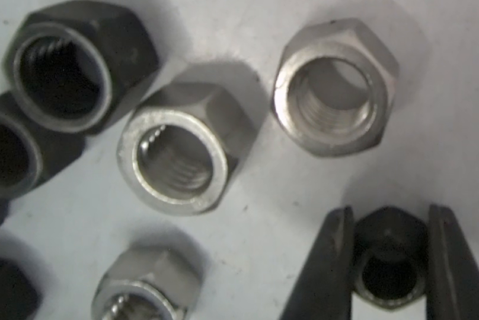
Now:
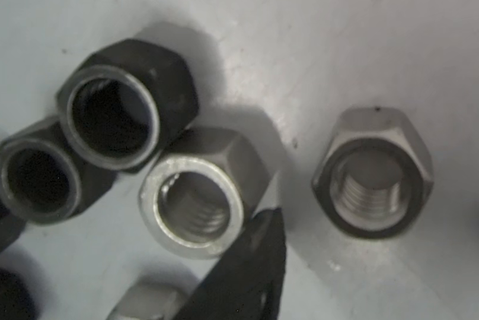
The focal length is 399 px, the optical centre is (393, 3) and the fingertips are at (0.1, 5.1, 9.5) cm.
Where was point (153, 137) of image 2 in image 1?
[106, 91]
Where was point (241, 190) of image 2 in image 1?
[223, 141]
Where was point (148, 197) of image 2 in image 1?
[126, 155]
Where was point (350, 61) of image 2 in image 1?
out of view
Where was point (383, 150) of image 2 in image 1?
[344, 61]
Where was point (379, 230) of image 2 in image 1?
[346, 144]
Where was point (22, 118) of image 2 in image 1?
out of view
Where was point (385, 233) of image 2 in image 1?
[353, 147]
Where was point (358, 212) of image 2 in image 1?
[323, 130]
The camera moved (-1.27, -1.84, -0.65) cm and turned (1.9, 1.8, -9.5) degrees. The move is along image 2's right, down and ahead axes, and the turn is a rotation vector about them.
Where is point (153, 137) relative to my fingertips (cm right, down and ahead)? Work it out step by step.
Same point in image 1: (106, 91)
Lens distortion: small
Corrected for the turn = (106, 91) rotated by (-1.9, -1.8, 9.5) degrees = (73, 56)
Shift in y = 56 - 137 = -81 px
Pixels from centre = 56 - 3 = 53 px
Depth = (focal length * move down - pixels from centre * move ahead) / shift = (399 * (-1.84) - 53 * (-0.65)) / (-81) = (-734.16 - (-34.45)) / (-81) = -699.71 / (-81) = 8.6 cm
Right of the camera ≈ -5.2 cm
Down from the camera ≈ 2.7 cm
From the fingertips = (right, down, depth) - fingertips = (-5.2, 2.7, 8.6) - (0.1, 5.1, 9.5) = (-5.3, -2.4, -0.9) cm
Between the fingers? no
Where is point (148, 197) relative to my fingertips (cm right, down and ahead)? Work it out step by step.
Same point in image 1: (126, 155)
Lens distortion: small
Corrected for the turn = (126, 155) rotated by (-1.9, -1.8, 9.5) degrees = (81, 125)
Shift in y = 125 - 197 = -72 px
Pixels from centre = 125 - 3 = 122 px
Depth = (focal length * move down - pixels from centre * move ahead) / shift = (399 * (-1.84) - 122 * (-0.65)) / (-72) = (-734.16 - (-79.3)) / (-72) = -654.86 / (-72) = 9.1 cm
Right of the camera ≈ -5.6 cm
Down from the camera ≈ 4.1 cm
From the fingertips = (right, down, depth) - fingertips = (-5.6, 4.1, 9.1) - (0.1, 5.1, 9.5) = (-5.7, -1.0, -0.4) cm
Between the fingers? no
